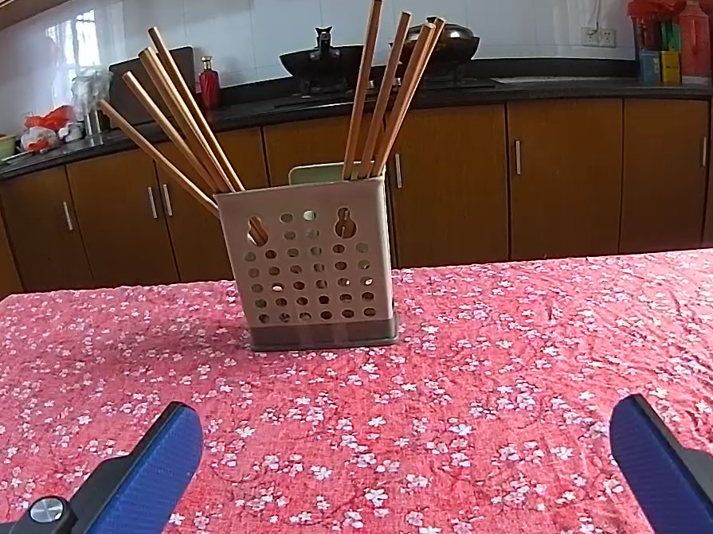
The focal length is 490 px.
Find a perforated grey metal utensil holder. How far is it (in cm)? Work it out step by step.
Position in the image: (317, 286)
Edge pixels: (234, 274), (390, 259)
Apparent size = √((390 − 234)² + (274 − 259)²) = 157 px
True size ≈ 12.9 cm
Distance = focal length × true size ÷ apparent size = 490 × 12.9 ÷ 157 = 40.3 cm
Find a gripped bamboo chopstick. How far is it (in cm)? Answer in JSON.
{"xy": [378, 113], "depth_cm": 32.4}
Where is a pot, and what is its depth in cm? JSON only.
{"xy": [458, 41], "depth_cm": 155.0}
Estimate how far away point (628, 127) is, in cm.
150.1
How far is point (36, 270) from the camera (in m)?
1.535
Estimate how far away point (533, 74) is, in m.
1.957
